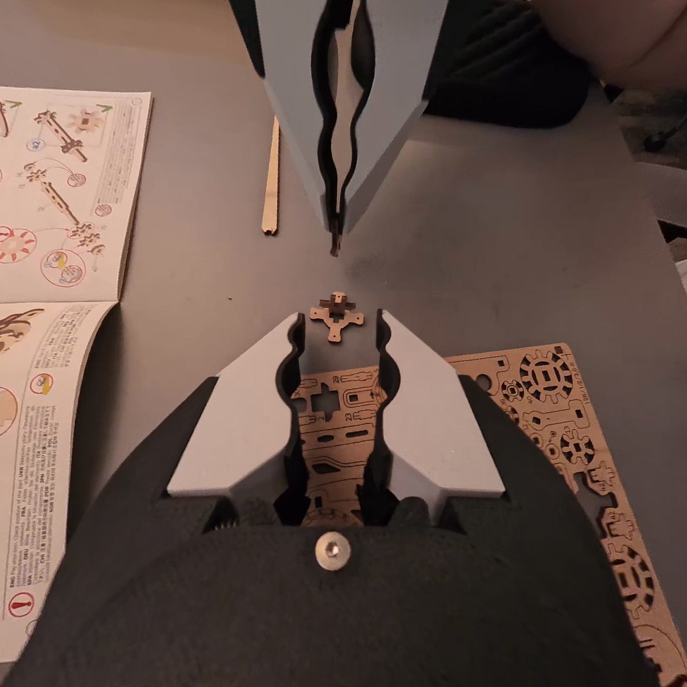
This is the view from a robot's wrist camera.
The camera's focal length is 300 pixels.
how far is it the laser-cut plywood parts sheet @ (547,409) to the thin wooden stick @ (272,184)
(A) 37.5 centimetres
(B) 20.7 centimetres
B
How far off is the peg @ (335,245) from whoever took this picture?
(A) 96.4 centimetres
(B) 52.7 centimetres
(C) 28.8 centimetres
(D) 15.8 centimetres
D
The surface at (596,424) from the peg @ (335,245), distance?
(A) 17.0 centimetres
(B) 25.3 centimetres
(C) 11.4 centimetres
A
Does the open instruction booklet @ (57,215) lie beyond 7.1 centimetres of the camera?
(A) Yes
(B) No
A
